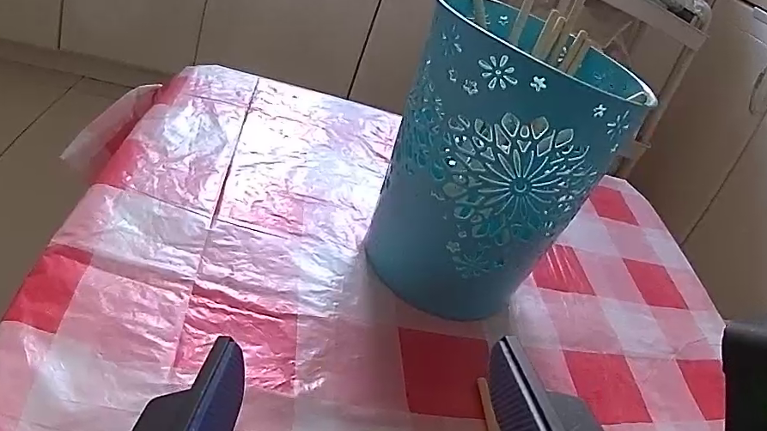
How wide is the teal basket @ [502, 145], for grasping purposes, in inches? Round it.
4 in
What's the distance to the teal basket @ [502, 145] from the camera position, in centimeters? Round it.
23 cm
